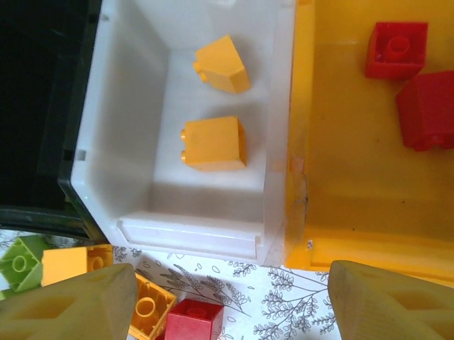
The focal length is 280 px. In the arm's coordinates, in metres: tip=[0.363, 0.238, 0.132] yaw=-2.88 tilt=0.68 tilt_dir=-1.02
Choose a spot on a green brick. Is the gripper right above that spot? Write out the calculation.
Green brick: pixel (18, 262)
Going straight down, the gripper lands at: (260, 254)
Gap right in the image ≈ -0.203 m
Gap up in the image ≈ -0.009 m
Image right, in the arm's axes = (cos(yaw), sin(yaw)) = (cos(-2.88), sin(-2.88)) = (-0.966, -0.259)
Image up, in the arm's axes = (-sin(yaw), cos(yaw)) = (0.259, -0.966)
Move = gap right × image right + gap up × image up = -0.203 × (-0.966, -0.259) + (-0.009) × (0.259, -0.966) = (0.194, 0.061) m
New position = tip + move = (0.363, 0.238) + (0.194, 0.061) = (0.557, 0.299) m
Length of the move = √(0.194² + 0.061²) = 0.203 m
Lined up (within 0.02 m)? 0.203 ≥ 0.02, so no
